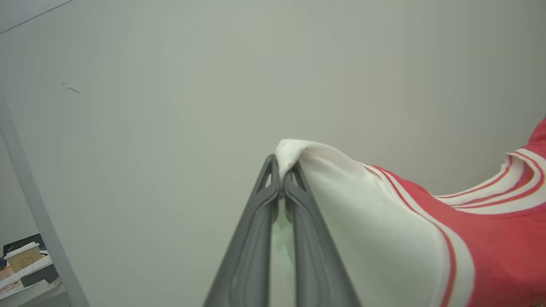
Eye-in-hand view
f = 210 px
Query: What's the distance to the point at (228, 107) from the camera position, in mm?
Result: The point at (228, 107) sits about 322 millimeters away.
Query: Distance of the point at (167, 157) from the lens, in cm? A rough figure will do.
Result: Close to 33 centimeters.
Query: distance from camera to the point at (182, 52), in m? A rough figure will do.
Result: Looks like 0.32 meters.
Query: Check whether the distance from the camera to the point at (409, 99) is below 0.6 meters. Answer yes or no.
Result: Yes.
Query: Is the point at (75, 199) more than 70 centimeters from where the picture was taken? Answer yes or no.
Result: No.
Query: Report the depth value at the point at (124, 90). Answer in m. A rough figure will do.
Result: 0.32 meters.
